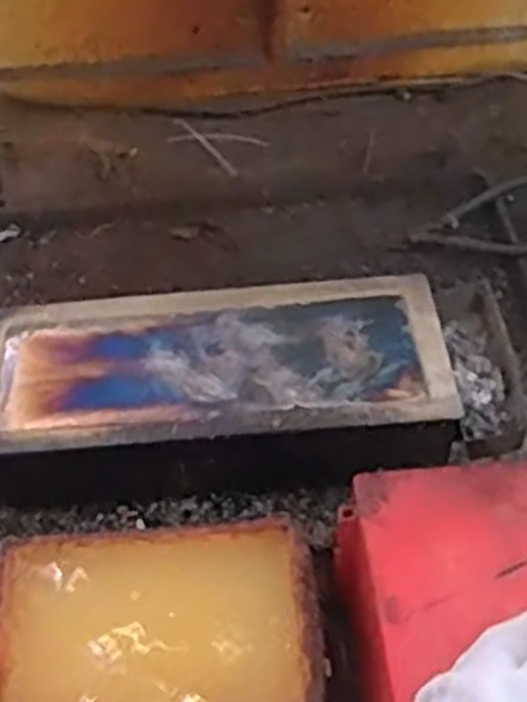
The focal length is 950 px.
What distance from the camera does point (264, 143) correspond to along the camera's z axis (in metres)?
1.014

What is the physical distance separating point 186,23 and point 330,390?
0.561 metres

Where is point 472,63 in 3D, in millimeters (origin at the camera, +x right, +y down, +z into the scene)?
(235, -324, 1100)

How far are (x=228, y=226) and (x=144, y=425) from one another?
12.50 inches

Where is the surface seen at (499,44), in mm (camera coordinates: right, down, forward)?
(263, -344, 1096)

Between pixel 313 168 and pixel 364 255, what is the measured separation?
14.4cm

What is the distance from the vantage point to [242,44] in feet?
3.529

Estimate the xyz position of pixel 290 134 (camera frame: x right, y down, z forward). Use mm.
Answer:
(28, -231, 1029)

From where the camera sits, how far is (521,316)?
81.5cm

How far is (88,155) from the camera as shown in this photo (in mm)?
1028

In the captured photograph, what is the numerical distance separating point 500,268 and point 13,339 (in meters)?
0.422

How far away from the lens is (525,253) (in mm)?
843

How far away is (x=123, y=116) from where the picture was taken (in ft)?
3.535

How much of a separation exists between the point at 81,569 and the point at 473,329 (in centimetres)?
34.4

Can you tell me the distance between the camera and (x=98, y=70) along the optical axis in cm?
108.5

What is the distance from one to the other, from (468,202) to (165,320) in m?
0.339

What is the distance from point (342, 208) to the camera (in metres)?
0.932

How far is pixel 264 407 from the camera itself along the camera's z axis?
0.655 m
